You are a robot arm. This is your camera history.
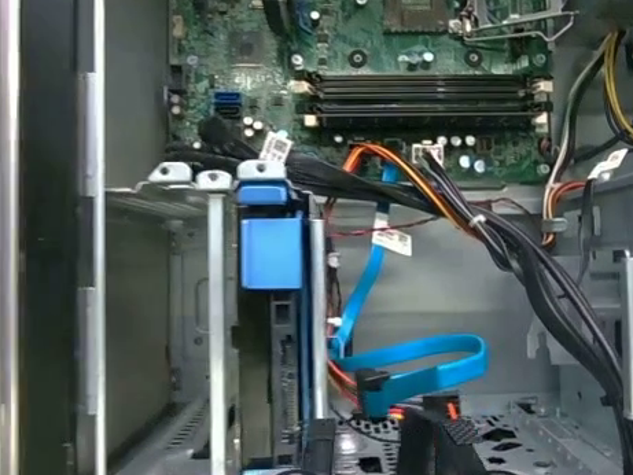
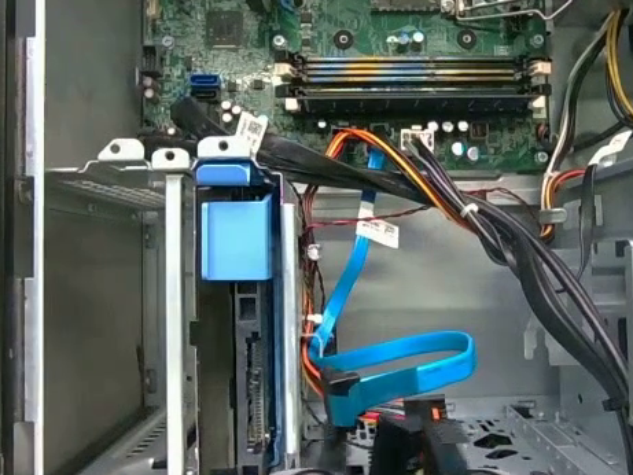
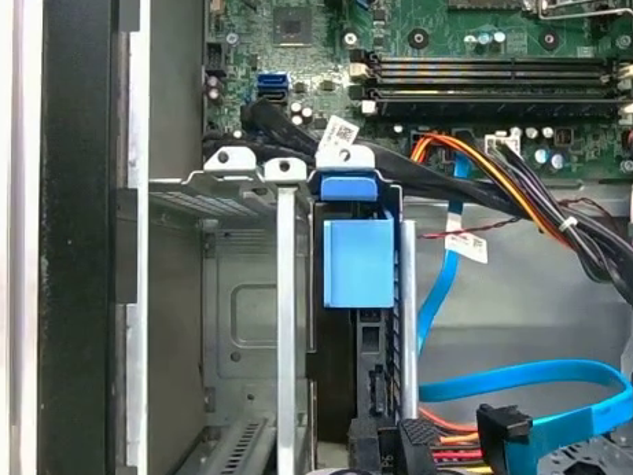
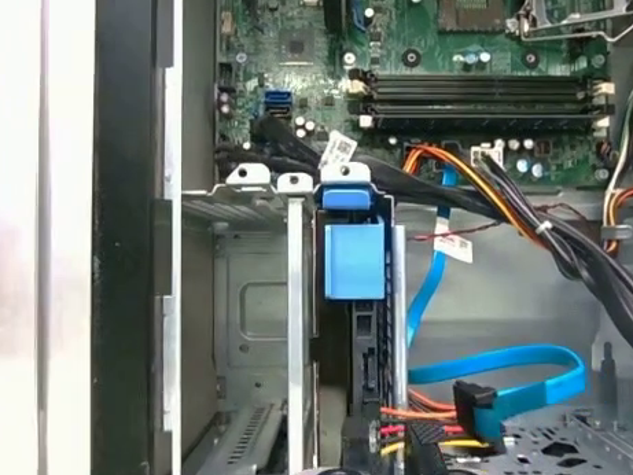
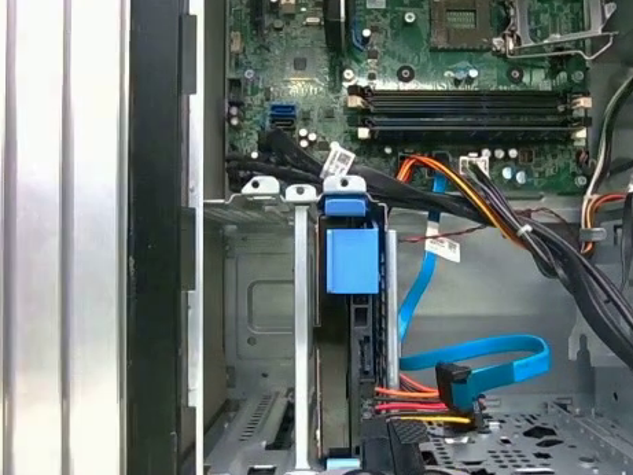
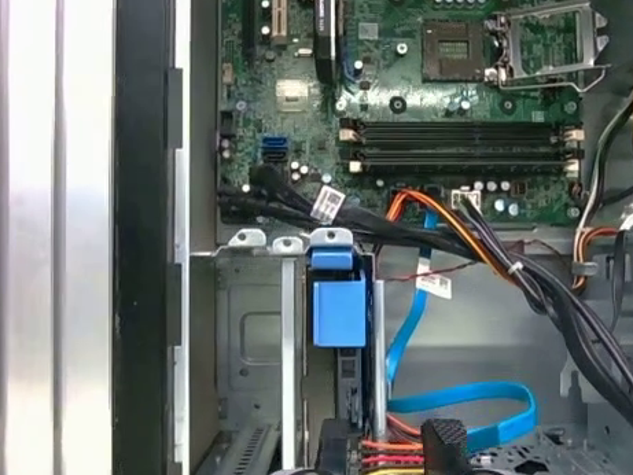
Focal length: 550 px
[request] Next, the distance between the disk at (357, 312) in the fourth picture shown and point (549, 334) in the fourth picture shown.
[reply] 20.3cm.
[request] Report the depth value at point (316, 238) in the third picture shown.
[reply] 16.5cm.
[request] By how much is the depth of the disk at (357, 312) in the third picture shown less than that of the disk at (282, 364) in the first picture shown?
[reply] 4.5cm.
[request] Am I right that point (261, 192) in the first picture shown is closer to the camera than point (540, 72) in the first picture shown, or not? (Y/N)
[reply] Y.
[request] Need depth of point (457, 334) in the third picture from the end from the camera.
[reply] 34.6cm.
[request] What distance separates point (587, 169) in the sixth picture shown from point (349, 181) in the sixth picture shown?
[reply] 16.5cm.
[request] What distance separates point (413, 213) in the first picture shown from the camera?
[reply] 30.7cm.
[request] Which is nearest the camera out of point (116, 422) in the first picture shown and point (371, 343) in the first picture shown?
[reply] Point (116, 422) in the first picture shown.
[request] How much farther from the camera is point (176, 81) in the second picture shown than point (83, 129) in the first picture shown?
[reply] 13.3cm.
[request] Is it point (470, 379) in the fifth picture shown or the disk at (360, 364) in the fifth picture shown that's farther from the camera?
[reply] The disk at (360, 364) in the fifth picture shown.
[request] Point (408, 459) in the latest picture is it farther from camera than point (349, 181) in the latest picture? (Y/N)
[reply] N.
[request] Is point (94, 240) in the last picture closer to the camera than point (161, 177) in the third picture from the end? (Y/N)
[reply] N.
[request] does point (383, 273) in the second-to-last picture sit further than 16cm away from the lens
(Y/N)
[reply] Y.
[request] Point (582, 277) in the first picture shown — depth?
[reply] 26.9cm.
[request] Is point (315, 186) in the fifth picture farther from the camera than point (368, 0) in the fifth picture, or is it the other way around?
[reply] Point (368, 0) in the fifth picture.
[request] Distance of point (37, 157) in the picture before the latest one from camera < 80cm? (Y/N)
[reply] Y.
